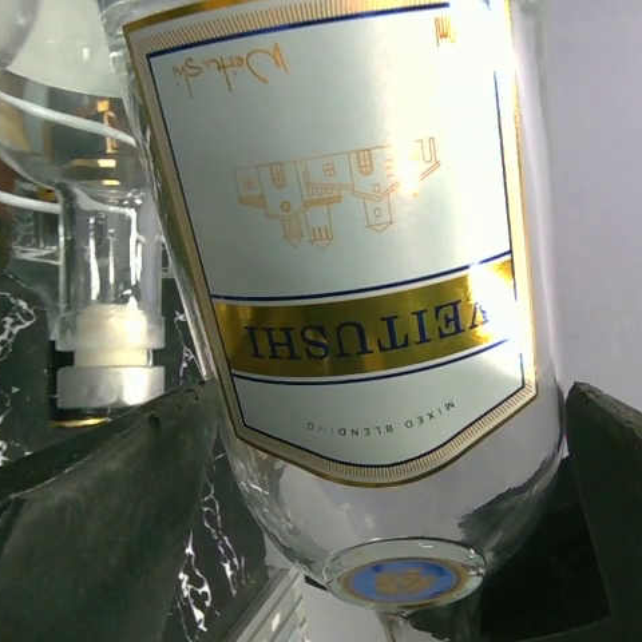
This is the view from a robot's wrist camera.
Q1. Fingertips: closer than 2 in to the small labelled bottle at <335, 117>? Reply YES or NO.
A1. NO

